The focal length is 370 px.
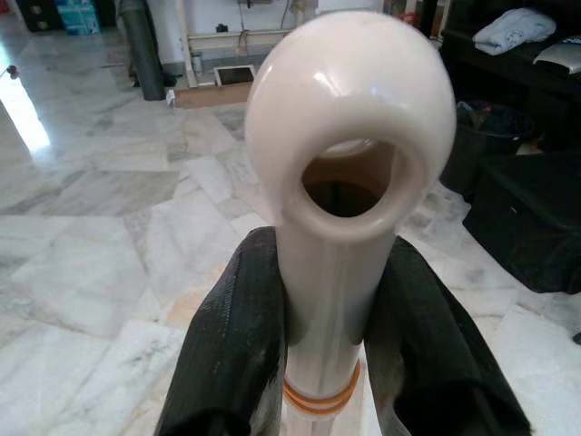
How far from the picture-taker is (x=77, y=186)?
1.392 meters

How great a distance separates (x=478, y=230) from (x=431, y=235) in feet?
0.460

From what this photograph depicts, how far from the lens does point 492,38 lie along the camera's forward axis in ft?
4.283

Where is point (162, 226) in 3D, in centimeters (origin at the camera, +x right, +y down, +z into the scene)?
(-43.2, 3.0, 121.5)

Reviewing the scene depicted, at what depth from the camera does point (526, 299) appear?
995mm

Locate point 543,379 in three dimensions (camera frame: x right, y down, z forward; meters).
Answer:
(0.557, 0.363, 0.831)

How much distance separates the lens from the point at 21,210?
1279 mm

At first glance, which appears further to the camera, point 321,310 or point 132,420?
point 132,420

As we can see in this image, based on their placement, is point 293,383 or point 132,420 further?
point 132,420

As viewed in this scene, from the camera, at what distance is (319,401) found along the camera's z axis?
0.103 metres

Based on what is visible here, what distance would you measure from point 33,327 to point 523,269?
1.293m

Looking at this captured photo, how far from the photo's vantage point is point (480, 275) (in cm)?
105.6

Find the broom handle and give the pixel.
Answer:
[349, 173]

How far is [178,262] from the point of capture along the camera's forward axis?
3.574ft

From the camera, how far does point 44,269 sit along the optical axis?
42.06 inches

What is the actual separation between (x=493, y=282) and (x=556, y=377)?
27.2 cm

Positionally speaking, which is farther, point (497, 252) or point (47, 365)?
point (497, 252)

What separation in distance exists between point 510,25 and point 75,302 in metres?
1.646
